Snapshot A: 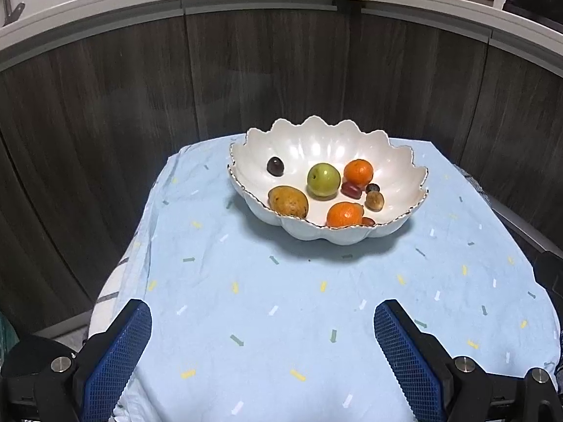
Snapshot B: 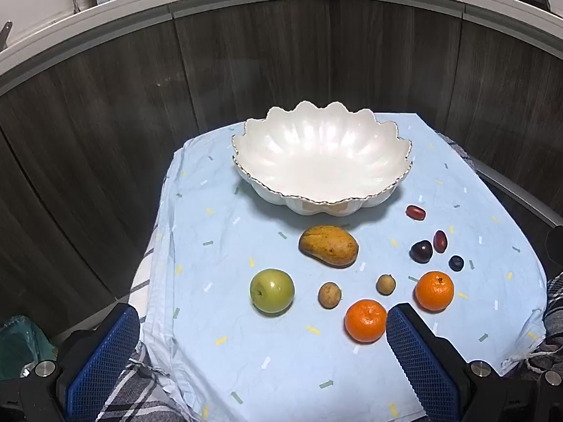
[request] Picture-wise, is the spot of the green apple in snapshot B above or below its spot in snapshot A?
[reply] below
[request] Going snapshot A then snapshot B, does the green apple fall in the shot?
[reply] yes
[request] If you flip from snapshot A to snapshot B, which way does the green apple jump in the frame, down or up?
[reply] down
